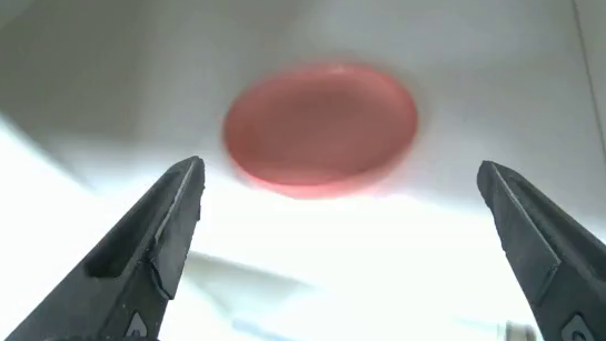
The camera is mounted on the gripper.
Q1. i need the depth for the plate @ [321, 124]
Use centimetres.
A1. It's about 37.2 centimetres away.

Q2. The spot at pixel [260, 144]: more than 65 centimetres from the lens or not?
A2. No

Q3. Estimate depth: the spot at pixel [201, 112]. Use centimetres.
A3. The depth is 39.8 centimetres.

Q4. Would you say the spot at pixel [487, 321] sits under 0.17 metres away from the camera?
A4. No

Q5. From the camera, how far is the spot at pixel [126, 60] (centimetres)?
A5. 46.0 centimetres, roughly.

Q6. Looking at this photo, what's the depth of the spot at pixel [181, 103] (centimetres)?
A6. 41.0 centimetres, roughly.

